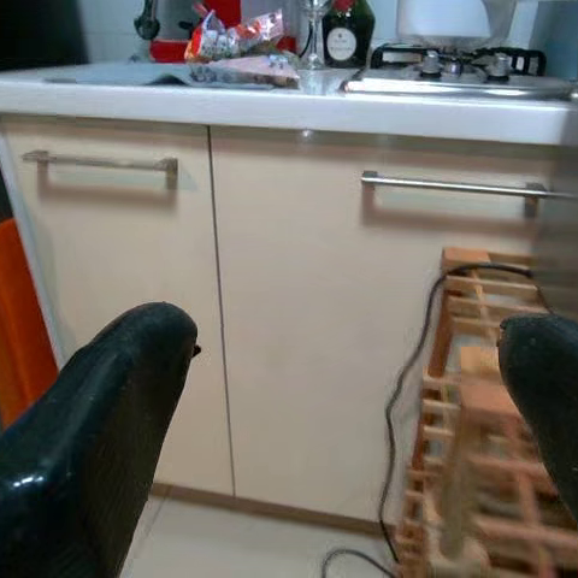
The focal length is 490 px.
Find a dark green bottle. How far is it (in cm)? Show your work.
Location: (348, 23)
Opposite edges: (323, 33), (372, 33)
Span in pixels = 372 - 323 = 49 px
Real span ≈ 9.2 cm
Depth = focal length * real span / span in pixels = 490 * 9.2 / 49 = 92.0 cm
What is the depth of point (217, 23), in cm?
59.4
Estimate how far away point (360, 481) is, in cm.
79.5
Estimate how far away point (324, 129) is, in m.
0.535
